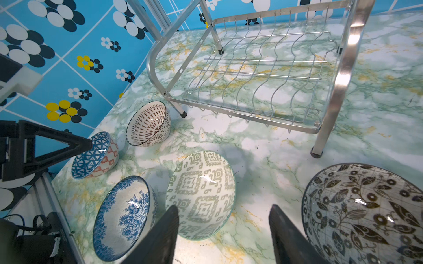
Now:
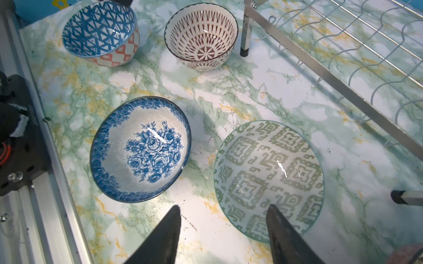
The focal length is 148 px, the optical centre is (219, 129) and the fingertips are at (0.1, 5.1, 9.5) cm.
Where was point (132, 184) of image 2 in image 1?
[125, 247]
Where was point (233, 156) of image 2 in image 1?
[187, 190]
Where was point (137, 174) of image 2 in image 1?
[129, 239]
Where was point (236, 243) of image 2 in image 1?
[212, 258]
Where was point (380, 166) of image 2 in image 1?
[296, 137]
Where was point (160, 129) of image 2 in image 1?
[140, 198]
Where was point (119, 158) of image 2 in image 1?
[115, 233]
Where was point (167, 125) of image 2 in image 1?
[143, 192]
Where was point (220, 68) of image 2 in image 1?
[171, 133]
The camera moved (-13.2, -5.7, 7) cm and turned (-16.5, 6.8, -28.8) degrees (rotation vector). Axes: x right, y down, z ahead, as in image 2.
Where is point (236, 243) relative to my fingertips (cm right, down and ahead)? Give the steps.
Match in image 1: (212, 258)
Lens distortion: small
With the camera's turn undone = (212, 258) rotated by (16.5, -6.8, 28.8) degrees = (154, 181)
Disparity in x = 154 - 236 = -82 px
Pixels from centre = 154 - 219 = -65 px
Depth = (focal length · move right - pixels from centre · move ahead) / disparity = (148 · (-13.2) - (-65) · 7) / (-82) = (-1953.6 - (-455)) / (-82) = -1498.6 / (-82) = 18.3 cm
Right of the camera ≈ 2.1 cm
Down from the camera ≈ 13.3 cm
Offset = (right, down, depth) - fingertips = (2.1, 13.3, 18.3) - (0.1, 5.1, 9.5) = (2.0, 8.2, 8.8) cm
Is that point where the fingertips would close? no
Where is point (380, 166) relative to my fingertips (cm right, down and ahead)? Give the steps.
Match in image 1: (296, 137)
Lens distortion: small
With the camera's turn undone = (296, 137) rotated by (16.5, -6.8, 28.8) degrees = (273, 127)
Disparity in x = 273 - 380 = -107 px
Pixels from centre = 273 - 219 = 54 px
Depth = (focal length · move right - pixels from centre · move ahead) / disparity = (148 · (-13.2) - 54 · 7) / (-107) = (-1953.6 - 378) / (-107) = -2331.6 / (-107) = 21.8 cm
Right of the camera ≈ 23.8 cm
Down from the camera ≈ 5.2 cm
Offset = (right, down, depth) - fingertips = (23.8, 5.2, 21.8) - (0.1, 5.1, 9.5) = (23.7, 0.1, 12.3) cm
Is that point where the fingertips would close? no
